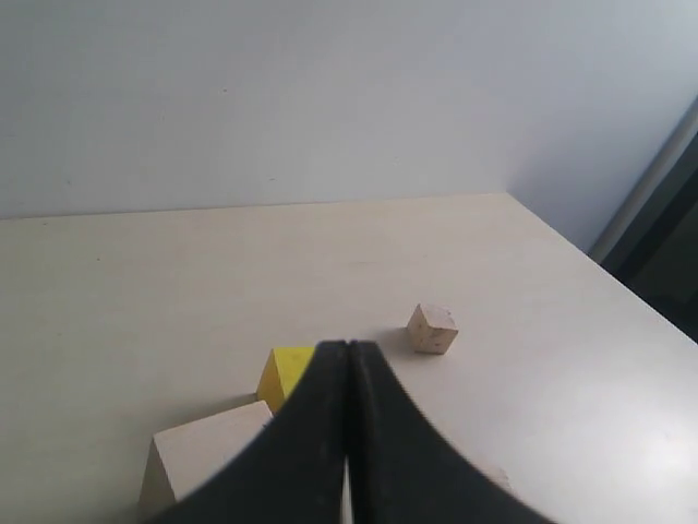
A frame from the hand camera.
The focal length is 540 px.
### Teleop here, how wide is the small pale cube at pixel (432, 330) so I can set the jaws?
About 5.8 cm

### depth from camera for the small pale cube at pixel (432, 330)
About 59.4 cm

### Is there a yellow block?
Yes, there is a yellow block on the table.

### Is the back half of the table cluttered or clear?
Mostly clear

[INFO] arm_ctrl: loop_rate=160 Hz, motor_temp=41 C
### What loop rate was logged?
The logged loop rate was 160 Hz.

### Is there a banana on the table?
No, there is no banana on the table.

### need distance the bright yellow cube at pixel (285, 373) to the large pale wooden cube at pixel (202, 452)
About 10.7 cm

